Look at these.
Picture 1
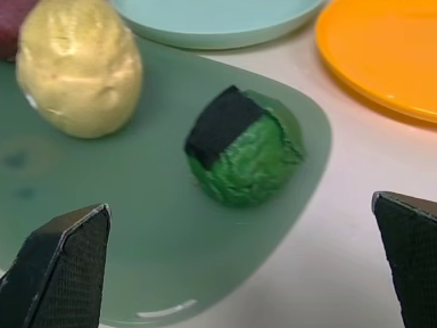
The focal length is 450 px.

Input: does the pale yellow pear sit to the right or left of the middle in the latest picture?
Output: left
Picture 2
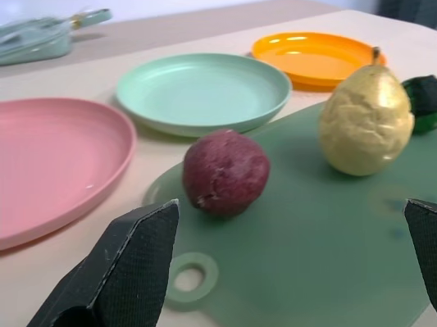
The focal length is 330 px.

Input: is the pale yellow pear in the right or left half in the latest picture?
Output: right
